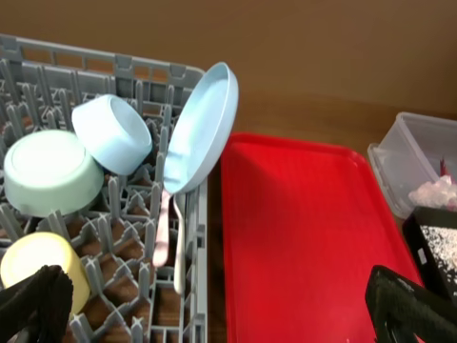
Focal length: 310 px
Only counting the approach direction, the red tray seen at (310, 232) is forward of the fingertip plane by 33 centimeters.
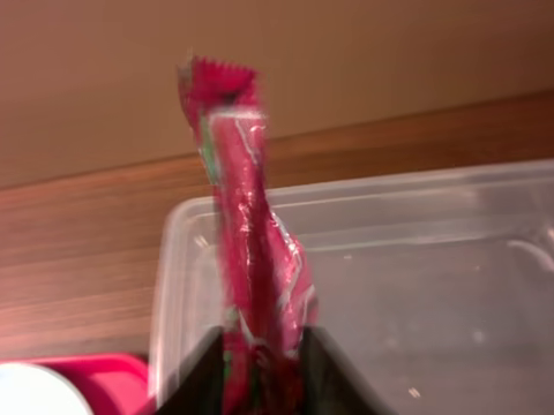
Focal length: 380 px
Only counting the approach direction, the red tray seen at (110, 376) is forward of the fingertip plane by 15 centimeters.
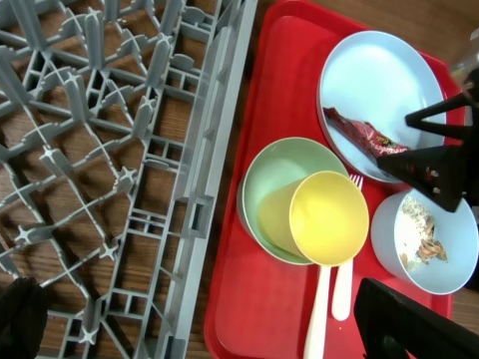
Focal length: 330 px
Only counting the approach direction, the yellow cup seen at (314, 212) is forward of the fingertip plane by 20 centimeters.
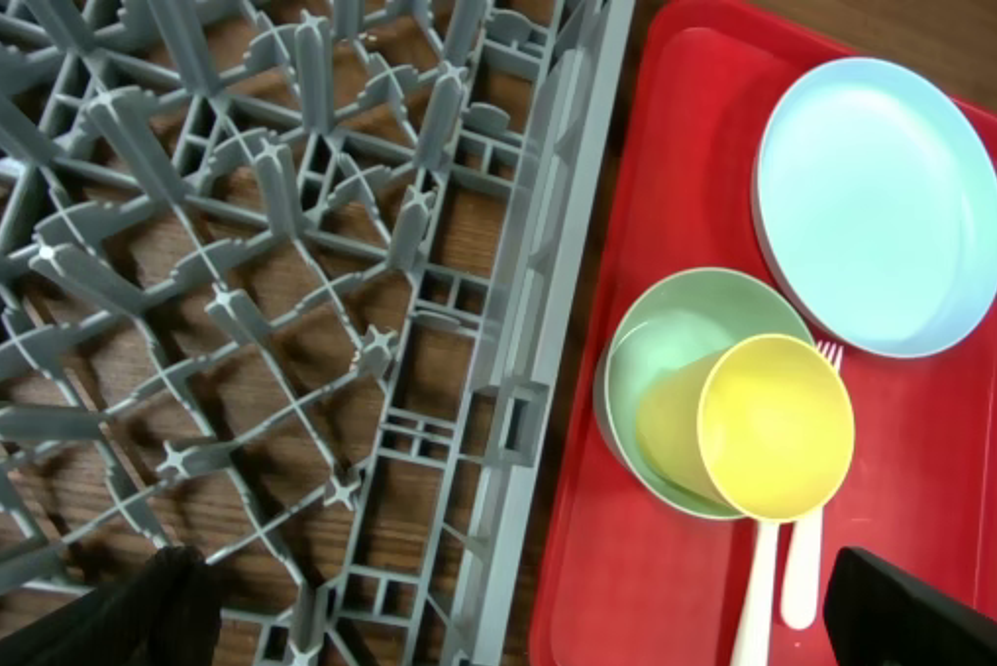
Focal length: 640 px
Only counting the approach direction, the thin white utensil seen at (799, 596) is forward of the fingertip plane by 18 centimeters.
